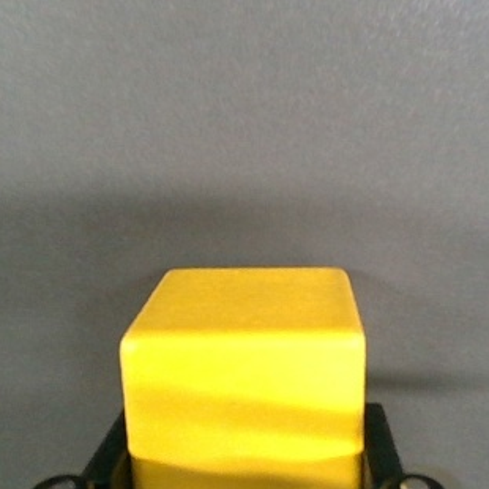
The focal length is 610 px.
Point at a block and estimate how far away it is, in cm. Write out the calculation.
Pixel: (242, 358)
Opposite edges: (125, 406), (363, 406)
Apparent span = 363 − 125 = 238 px
Actual span ≈ 4.9 cm
Distance from the camera = focal length × actual span ÷ apparent span = 610 × 4.9 ÷ 238 = 12.6 cm
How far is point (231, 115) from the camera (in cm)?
17.0
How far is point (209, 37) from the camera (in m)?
0.17
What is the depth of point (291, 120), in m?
0.17
